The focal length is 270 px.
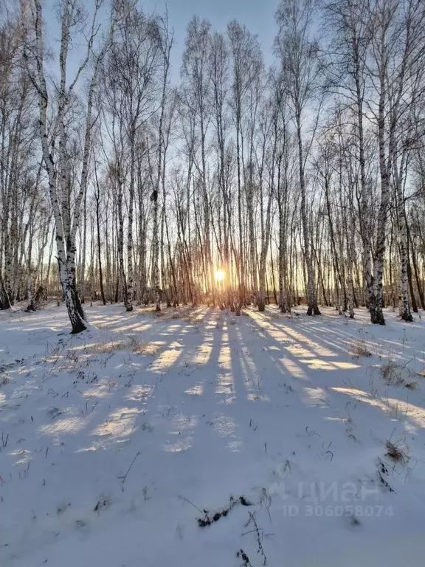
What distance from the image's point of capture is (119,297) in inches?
1272

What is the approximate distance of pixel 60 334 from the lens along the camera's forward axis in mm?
7855

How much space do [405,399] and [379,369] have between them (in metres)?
1.05

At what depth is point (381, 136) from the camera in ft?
31.0

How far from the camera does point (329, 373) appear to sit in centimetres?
494

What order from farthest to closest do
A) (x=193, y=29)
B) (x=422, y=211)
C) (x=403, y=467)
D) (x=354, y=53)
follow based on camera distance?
(x=422, y=211) → (x=193, y=29) → (x=354, y=53) → (x=403, y=467)

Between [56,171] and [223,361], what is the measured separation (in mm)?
8919

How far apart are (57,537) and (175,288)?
16.8 metres

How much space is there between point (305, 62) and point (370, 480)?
16883 mm

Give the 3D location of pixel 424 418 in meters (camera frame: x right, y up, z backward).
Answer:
(2.83, -1.80, -3.57)

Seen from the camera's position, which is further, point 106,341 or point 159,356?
point 106,341

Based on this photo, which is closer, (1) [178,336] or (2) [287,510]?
(2) [287,510]

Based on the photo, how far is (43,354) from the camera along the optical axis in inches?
231

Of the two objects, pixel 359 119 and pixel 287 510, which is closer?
pixel 287 510

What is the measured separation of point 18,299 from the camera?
21.2 metres

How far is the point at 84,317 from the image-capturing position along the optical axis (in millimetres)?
8852

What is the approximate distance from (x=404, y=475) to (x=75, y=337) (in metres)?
7.53

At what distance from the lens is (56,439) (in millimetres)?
2996

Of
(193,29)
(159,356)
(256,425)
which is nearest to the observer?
(256,425)

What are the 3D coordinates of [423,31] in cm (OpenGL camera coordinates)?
(664, 792, -840)

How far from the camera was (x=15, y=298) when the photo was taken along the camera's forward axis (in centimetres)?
1839

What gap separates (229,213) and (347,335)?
9509 mm

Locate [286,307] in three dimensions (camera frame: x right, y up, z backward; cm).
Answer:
(444, -144, -1600)
